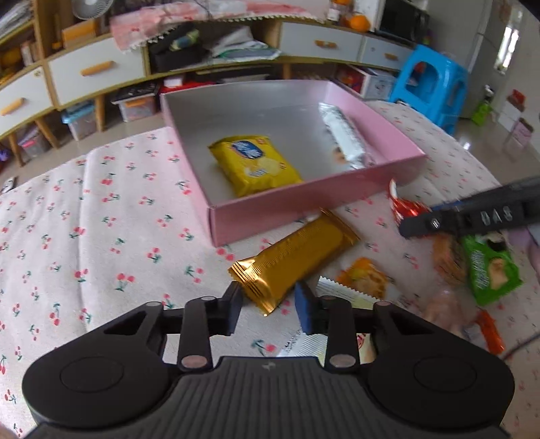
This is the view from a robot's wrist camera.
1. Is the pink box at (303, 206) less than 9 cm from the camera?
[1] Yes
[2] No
[2]
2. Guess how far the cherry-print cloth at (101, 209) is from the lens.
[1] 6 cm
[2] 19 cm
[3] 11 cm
[2]
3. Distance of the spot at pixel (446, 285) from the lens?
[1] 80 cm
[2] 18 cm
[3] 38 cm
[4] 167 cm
[2]
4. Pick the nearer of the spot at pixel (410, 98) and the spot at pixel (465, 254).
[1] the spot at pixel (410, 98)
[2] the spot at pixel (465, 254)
[2]
